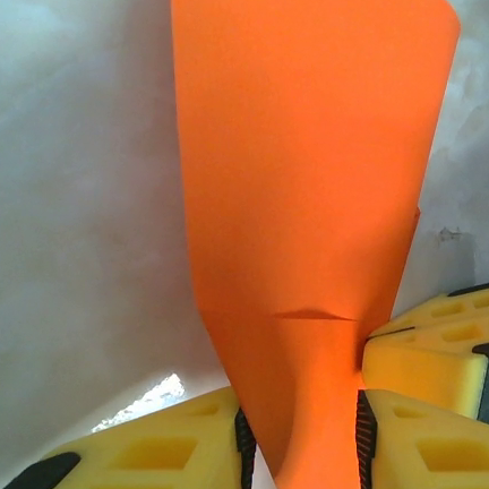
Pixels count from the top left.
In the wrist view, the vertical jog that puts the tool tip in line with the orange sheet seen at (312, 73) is 2.5 in up.
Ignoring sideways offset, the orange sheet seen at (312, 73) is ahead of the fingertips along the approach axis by 1.9 in.
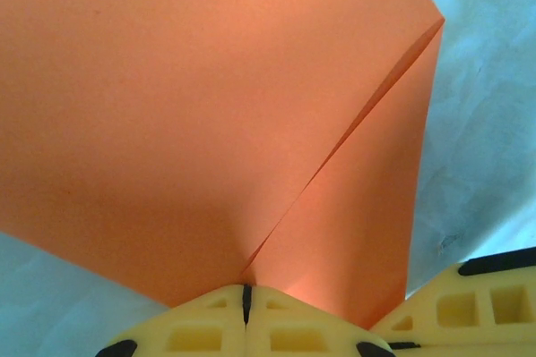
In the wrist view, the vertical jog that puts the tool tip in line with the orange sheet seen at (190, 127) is 1.9 in up.
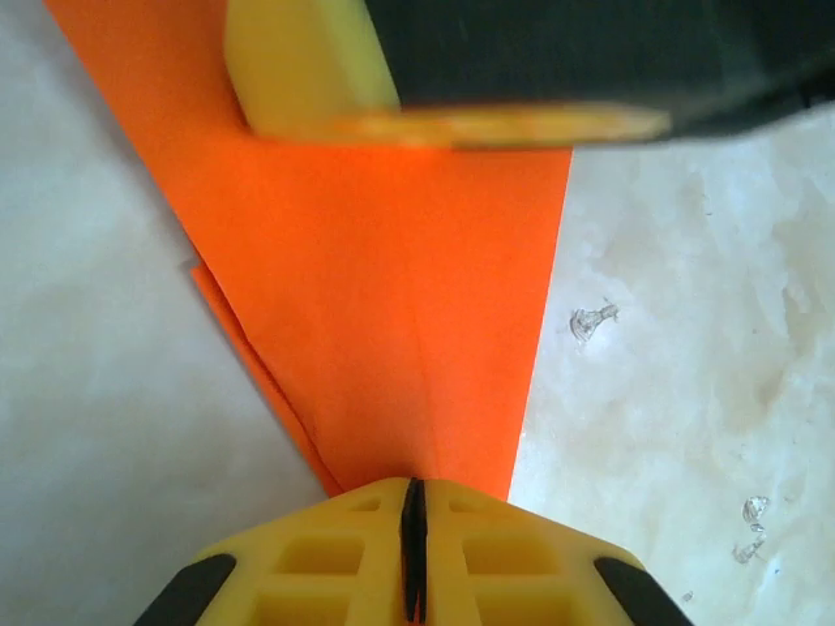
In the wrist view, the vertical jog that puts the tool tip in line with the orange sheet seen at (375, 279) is 1.5 in up.
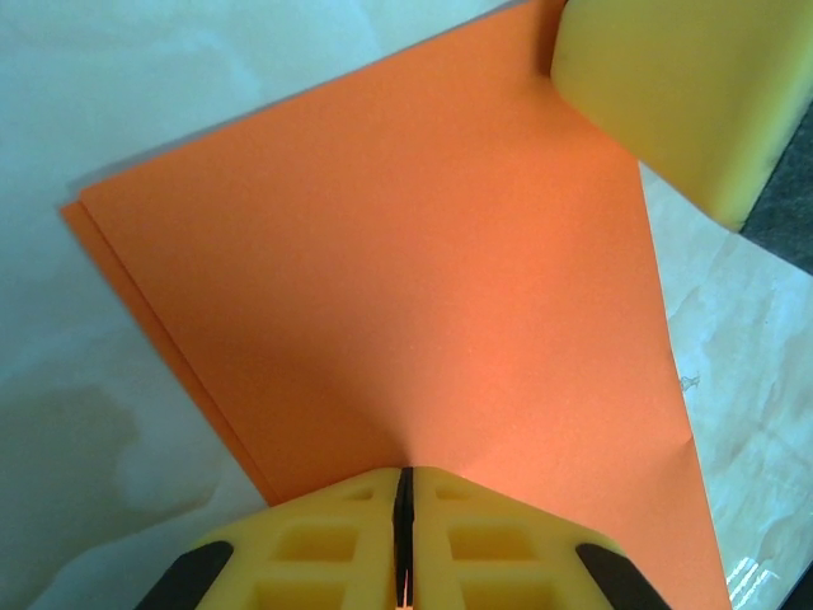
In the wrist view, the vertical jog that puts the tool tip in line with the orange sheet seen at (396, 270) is 1.7 in up.
